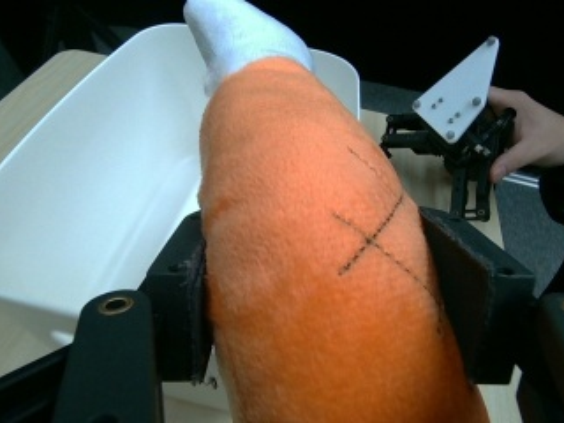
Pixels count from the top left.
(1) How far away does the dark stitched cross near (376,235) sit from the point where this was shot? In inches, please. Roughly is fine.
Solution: 3 in
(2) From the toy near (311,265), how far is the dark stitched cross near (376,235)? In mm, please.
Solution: 15 mm
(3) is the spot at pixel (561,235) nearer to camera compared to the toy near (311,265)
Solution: no
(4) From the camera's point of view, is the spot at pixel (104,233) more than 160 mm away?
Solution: yes
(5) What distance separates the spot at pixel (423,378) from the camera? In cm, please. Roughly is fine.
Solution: 7 cm
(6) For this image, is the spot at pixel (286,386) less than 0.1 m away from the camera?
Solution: yes
